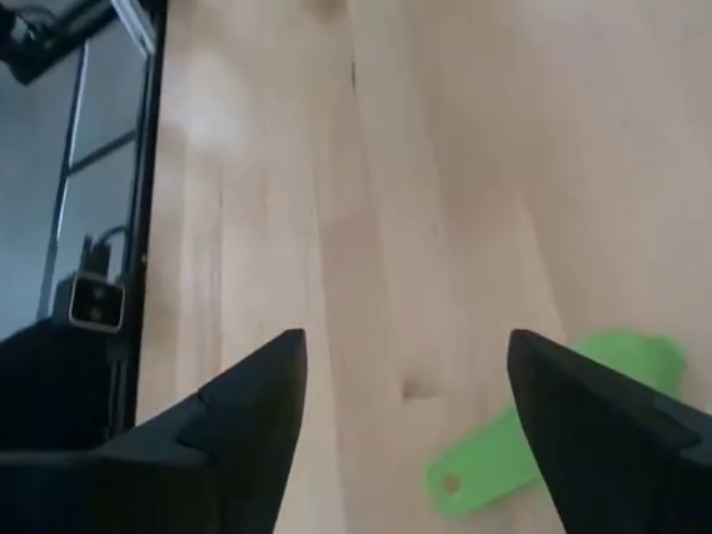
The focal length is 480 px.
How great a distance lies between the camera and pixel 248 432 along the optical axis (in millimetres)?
65

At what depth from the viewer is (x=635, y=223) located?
245 mm

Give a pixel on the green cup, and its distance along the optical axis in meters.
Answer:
(503, 456), 0.235 meters

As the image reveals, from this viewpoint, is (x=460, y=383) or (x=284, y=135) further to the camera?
(x=284, y=135)

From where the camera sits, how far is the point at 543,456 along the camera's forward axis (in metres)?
0.088

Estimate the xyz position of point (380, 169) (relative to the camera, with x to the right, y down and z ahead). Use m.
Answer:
(0.018, -0.070, 0.345)

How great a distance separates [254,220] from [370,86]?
0.466ft

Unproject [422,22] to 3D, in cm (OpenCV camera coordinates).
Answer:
(5.2, -19.0, 36.9)

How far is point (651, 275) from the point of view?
23.2 centimetres

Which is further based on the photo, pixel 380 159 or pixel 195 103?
pixel 195 103

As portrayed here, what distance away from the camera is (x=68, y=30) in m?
0.686

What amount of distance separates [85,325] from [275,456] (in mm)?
378

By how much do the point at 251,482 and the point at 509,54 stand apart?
329mm

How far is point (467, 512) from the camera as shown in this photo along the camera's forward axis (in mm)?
240

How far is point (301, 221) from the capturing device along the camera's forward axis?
1.207 feet

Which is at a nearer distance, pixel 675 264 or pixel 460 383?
pixel 675 264

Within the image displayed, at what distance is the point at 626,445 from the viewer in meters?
0.065

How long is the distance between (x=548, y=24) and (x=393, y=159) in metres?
0.134
